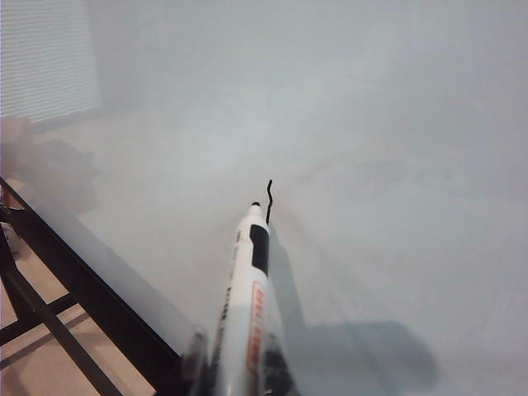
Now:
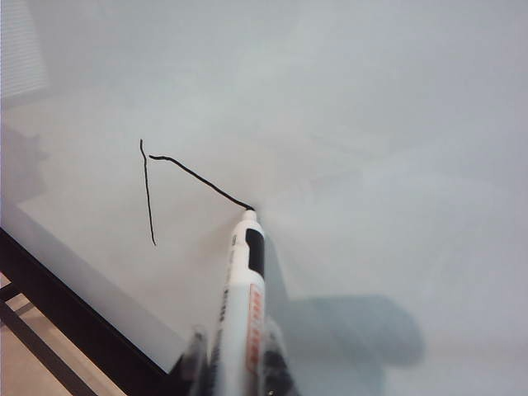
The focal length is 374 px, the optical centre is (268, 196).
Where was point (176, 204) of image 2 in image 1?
[301, 252]
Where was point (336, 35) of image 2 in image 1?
out of view
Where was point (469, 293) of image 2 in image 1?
out of view
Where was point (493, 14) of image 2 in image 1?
out of view
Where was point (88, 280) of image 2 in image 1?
[166, 314]
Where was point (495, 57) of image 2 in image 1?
out of view
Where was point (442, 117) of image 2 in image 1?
out of view
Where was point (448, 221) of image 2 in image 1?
out of view
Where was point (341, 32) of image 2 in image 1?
out of view
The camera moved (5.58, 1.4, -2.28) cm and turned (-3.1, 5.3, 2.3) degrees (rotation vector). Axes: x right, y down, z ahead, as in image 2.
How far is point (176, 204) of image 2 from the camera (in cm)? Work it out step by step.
Same point in image 1: (301, 252)
Lens distortion: small
Without the rotation = (301, 252) rotated by (3.1, -5.3, -2.3) degrees = (268, 231)
Parallax in x = 268 - 176 = 92 px
Pixels from centre = 268 - 268 = 0 px
Depth = (focal length * move right - pixels from centre * move ahead) / parallax = (374 * 5.58 - 0 * (-2.28)) / 92 = (2086.92 - 0) / 92 = 2086.92 / 92 = 22.7 cm
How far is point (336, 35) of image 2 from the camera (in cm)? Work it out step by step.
Same point in image 1: out of view, so can't triangulate
Depth by eye ~ 12.4 cm
